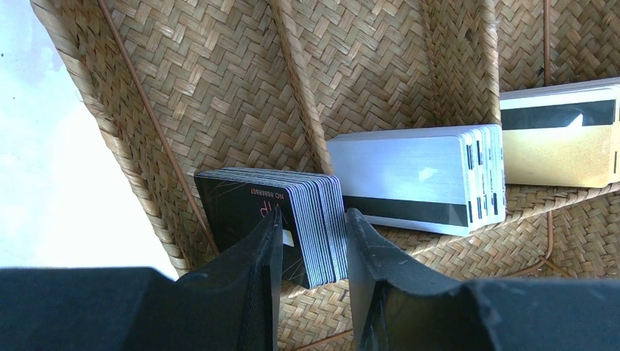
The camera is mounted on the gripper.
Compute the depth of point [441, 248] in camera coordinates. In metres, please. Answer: 0.245
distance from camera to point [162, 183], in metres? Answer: 0.170
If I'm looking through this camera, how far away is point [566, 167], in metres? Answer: 0.175
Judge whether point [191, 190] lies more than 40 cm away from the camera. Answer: no
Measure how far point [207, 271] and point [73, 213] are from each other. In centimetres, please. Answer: 17.0
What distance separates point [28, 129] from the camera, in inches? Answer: 6.9
